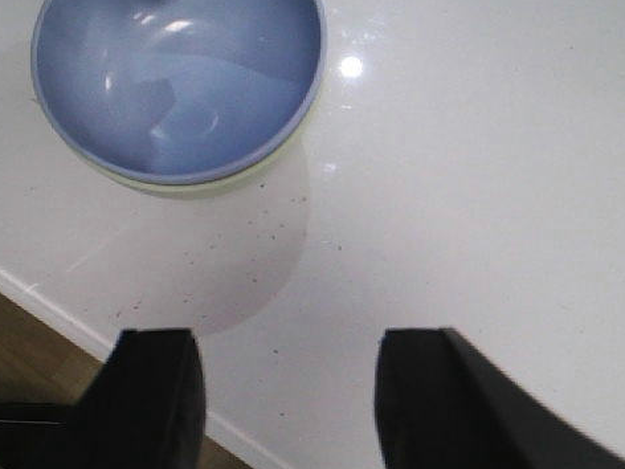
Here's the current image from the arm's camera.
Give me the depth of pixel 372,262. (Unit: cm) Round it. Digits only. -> 34
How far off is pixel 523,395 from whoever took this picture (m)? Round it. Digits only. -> 0.09
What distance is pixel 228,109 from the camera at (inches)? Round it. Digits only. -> 14
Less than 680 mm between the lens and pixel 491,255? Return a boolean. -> true
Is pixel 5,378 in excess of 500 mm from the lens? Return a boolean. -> true
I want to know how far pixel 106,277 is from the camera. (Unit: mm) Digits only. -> 330
